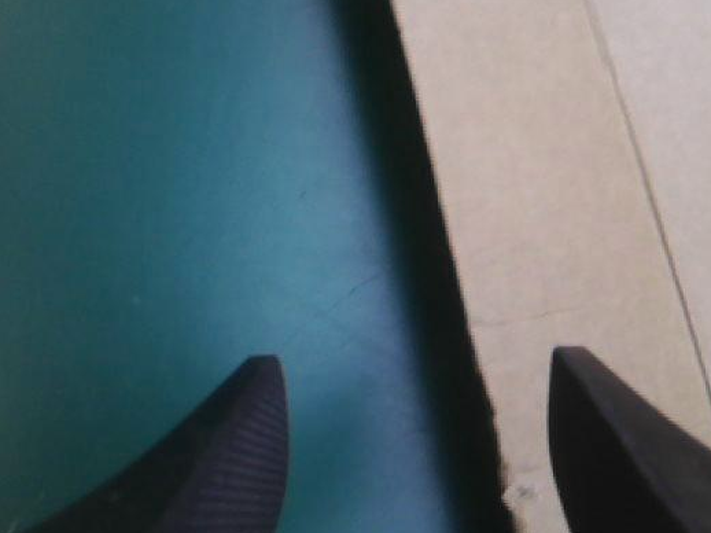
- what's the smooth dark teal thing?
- it's a flat, dark teal surface with a few faint scratches and specks on it.
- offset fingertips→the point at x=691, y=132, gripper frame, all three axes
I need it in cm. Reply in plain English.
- Estimate: 10.5 centimeters to the right, 1.2 centimeters up and 15.0 centimeters forward.
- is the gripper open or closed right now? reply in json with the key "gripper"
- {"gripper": "open"}
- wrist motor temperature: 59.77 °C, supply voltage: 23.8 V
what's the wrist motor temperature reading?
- the wrist motor is at 59.77 °C.
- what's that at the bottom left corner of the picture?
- it's one of the gripper's dark fingers, a bit out of focus.
